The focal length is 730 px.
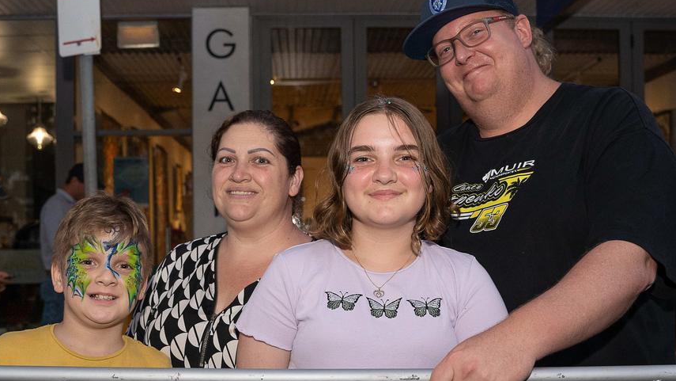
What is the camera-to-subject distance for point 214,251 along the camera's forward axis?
7.92ft

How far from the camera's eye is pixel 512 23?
7.05 feet

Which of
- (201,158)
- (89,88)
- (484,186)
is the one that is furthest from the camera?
(201,158)

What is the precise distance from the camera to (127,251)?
204cm

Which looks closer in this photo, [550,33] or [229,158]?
[229,158]

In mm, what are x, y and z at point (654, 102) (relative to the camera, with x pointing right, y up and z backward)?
(3257, 904, -7708)

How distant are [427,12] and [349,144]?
65 cm

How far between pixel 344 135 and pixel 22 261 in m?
6.50

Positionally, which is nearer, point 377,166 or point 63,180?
point 377,166

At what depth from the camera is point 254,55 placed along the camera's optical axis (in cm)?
736

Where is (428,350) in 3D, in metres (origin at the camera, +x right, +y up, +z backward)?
(0.20, -0.35, -1.62)

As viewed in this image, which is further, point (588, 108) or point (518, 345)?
point (588, 108)

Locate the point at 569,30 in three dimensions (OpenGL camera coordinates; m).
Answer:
(2.39, 1.65, -7.70)

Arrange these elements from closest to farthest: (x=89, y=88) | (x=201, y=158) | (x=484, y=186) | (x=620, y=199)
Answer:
(x=620, y=199) < (x=484, y=186) < (x=89, y=88) < (x=201, y=158)

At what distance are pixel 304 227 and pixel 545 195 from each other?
0.95 metres

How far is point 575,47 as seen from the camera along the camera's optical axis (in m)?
7.81

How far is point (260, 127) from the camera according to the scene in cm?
236

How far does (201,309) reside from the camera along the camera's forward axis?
2.26 meters

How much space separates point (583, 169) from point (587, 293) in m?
0.53

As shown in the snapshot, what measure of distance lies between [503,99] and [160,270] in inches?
49.3

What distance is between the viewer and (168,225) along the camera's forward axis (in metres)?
7.51

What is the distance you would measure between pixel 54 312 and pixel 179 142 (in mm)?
2124

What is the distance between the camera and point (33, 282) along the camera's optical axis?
739 cm
